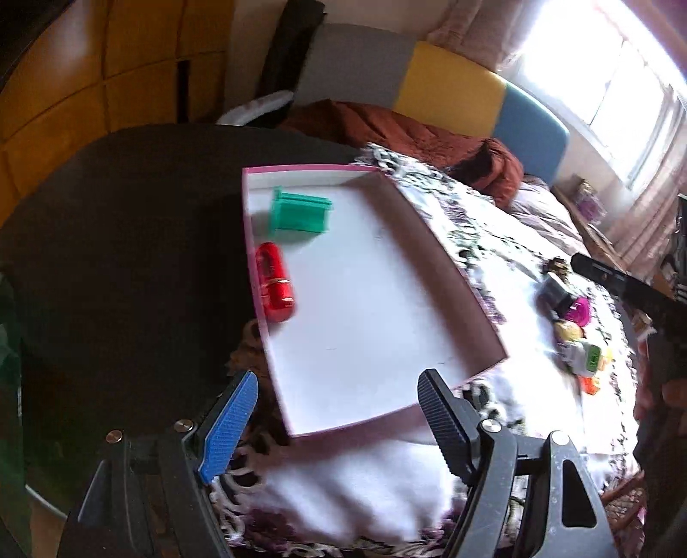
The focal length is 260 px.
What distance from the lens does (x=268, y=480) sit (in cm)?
13.6

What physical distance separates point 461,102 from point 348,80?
418 mm

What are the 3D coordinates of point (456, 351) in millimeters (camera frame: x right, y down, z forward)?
(108, 47, 221)

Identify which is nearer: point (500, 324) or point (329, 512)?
point (329, 512)

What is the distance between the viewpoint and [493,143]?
0.638 m

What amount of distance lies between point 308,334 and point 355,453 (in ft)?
0.316

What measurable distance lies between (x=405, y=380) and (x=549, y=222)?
74.8 centimetres

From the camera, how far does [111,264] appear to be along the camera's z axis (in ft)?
0.665

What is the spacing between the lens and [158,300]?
0.195m

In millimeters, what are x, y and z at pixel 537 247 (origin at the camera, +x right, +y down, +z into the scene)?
(413, -110, 426)

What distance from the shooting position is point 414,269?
0.891 ft

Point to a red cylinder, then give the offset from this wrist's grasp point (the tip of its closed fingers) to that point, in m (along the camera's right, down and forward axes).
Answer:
[274, 281], offset (-0.048, -0.049, 0.065)

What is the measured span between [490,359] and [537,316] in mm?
167

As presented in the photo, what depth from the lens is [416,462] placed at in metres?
0.158

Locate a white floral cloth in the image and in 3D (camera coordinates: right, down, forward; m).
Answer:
(365, 481), at (0.018, 0.121, 0.146)

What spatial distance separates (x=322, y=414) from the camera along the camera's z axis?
0.169m

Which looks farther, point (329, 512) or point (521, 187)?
point (521, 187)

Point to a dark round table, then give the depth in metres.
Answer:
(129, 257), 0.213 metres

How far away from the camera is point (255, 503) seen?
12.6 cm
